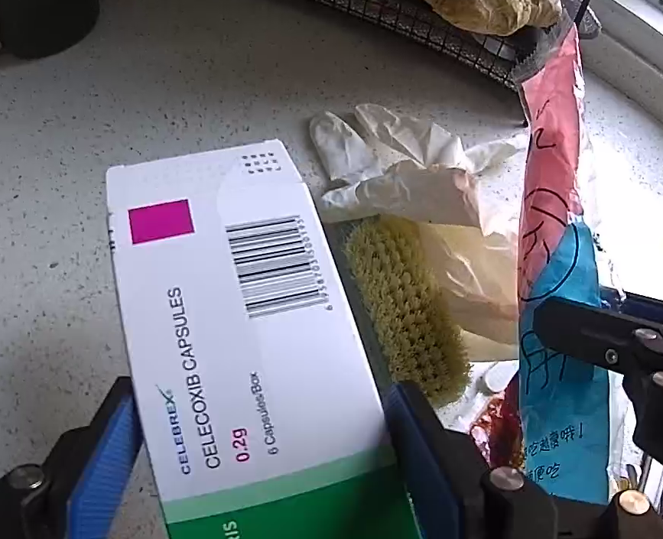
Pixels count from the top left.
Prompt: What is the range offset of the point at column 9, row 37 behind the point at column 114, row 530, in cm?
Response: around 8.7 centimeters

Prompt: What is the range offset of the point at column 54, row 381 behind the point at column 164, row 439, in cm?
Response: around 8.4 centimeters

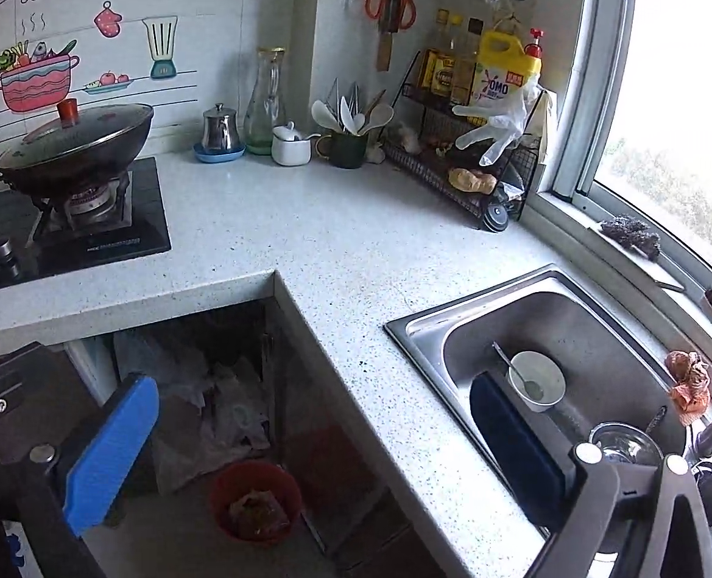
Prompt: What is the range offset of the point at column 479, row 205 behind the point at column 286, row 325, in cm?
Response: around 18.9 centimeters

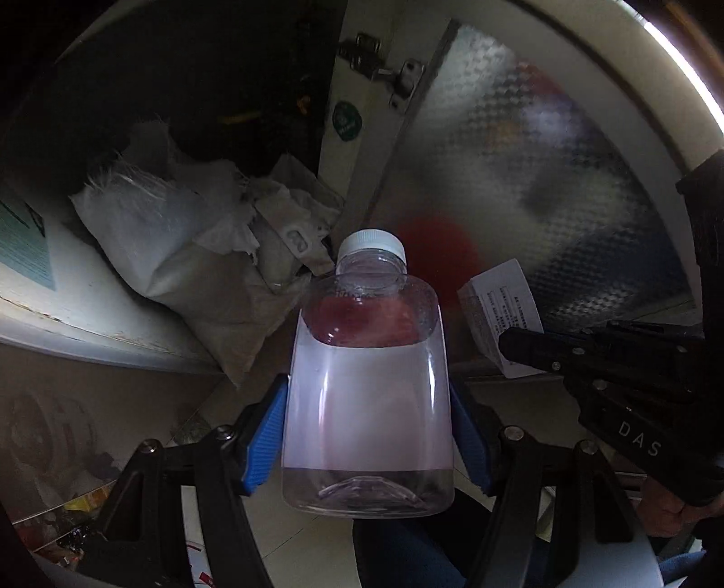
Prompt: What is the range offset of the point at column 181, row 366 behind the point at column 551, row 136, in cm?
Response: around 20.3 centimeters

